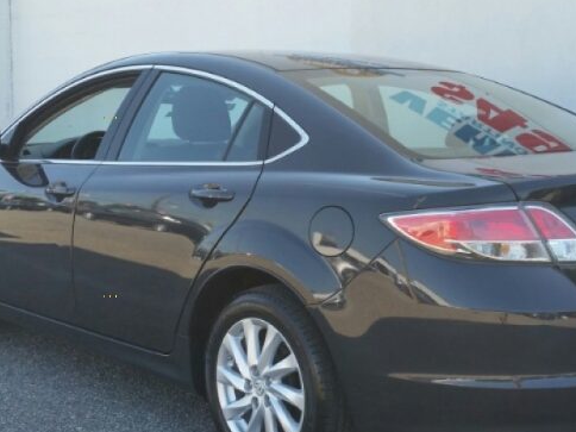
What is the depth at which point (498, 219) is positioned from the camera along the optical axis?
2996mm

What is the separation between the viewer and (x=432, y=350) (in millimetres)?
3063

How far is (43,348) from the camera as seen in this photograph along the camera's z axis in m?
5.53

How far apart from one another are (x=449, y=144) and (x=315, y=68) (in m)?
0.76

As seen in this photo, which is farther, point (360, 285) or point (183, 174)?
point (183, 174)

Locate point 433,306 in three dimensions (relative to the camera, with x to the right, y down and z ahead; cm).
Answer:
(43, 27, 303)

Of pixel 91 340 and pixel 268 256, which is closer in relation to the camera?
pixel 268 256

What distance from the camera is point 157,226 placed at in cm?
399

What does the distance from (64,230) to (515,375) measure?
2246mm

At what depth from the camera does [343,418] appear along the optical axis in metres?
3.37

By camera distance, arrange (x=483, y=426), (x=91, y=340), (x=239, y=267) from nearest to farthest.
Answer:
(x=483, y=426)
(x=239, y=267)
(x=91, y=340)

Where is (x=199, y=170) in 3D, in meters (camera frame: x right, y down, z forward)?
(-0.33, -0.17, 3.95)

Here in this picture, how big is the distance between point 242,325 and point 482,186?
42.1 inches

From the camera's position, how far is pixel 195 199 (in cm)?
387

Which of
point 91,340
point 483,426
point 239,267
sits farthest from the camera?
point 91,340

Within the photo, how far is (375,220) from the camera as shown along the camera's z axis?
3.19 metres

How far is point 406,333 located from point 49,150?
262 cm

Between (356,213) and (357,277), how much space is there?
0.20m

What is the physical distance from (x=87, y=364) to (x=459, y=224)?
274 cm

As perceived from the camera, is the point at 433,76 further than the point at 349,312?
Yes

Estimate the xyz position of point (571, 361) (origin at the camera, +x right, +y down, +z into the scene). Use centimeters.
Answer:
(81, 42, 294)

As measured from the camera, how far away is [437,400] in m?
3.07

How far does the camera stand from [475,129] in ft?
12.2
